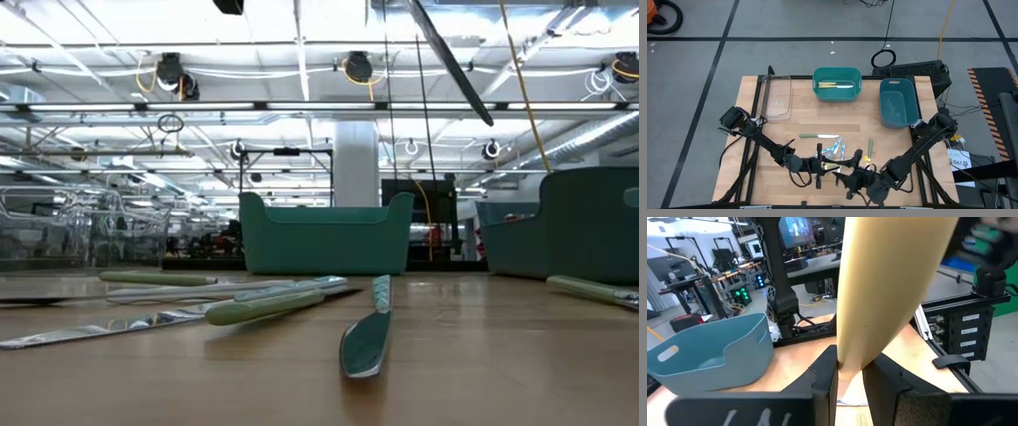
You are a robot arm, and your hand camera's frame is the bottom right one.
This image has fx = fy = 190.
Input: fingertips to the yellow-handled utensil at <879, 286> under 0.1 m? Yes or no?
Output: Yes
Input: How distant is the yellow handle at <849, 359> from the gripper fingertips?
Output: Estimated at 27 mm.
